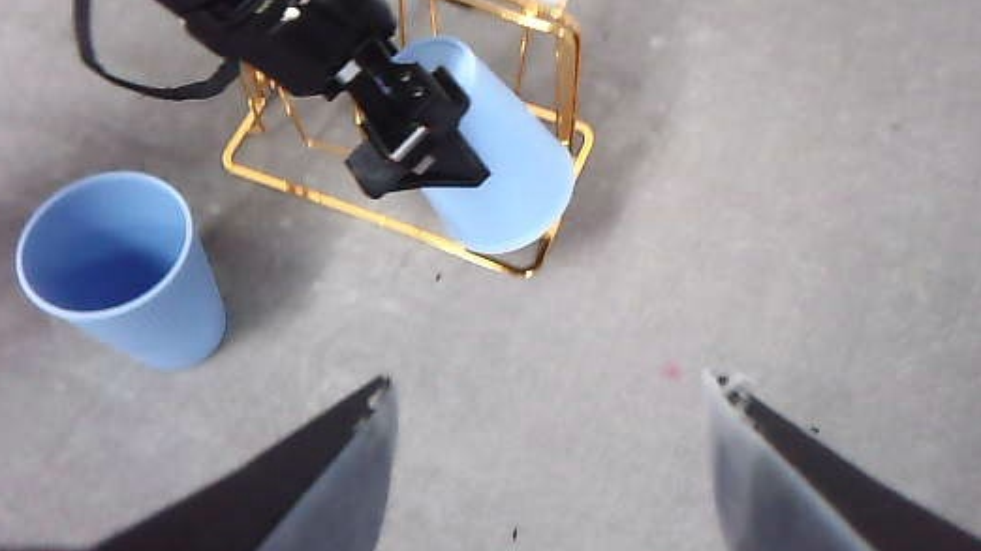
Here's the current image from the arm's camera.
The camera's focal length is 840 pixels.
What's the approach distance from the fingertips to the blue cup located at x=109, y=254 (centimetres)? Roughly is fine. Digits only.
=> 32
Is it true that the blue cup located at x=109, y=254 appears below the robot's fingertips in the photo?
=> no
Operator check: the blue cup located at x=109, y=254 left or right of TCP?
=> left
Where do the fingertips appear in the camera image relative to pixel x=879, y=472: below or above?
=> above
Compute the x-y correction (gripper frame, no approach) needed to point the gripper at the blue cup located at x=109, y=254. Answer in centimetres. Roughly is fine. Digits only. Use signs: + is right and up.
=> (-25, -11)
